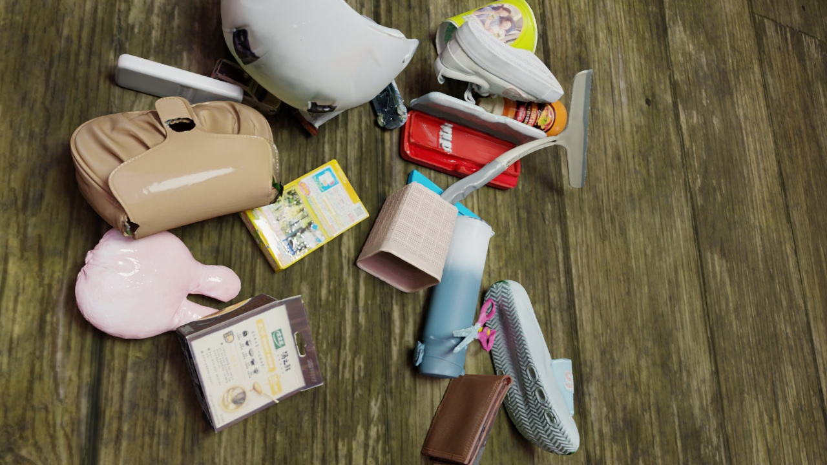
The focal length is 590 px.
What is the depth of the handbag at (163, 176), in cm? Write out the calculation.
Edges: (78, 187), (272, 136)
True size parallel to the image plane ≈ 21.3 cm
Size in the image = sqrt((272 - 78)^2 + (187 - 136)^2) = 201 px
Depth = focal length * true size / size in the image = 590 * 21.3 / 201 = 62.5 cm
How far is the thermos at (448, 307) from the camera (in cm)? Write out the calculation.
Edges: (469, 216), (436, 377)
True size parallel to the image plane ≈ 22.0 cm
Size in the image = sqrt((469 - 436)^2 + (377 - 216)^2) = 164 px
Depth = focal length * true size / size in the image = 590 * 22.0 / 164 = 79.1 cm
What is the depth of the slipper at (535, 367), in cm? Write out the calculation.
Edges: (508, 280), (557, 453)
True size parallel to the image plane ≈ 24.9 cm
Size in the image = sqrt((557 - 508)^2 + (453 - 280)^2) = 180 px
Depth = focal length * true size / size in the image = 590 * 24.9 / 180 = 81.6 cm
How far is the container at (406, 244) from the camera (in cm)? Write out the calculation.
Edges: (436, 193), (391, 286)
True size parallel to the image plane ≈ 13.4 cm
Size in the image = sqrt((436 - 391)^2 + (286 - 193)^2) = 103 px
Depth = focal length * true size / size in the image = 590 * 13.4 / 103 = 76.8 cm
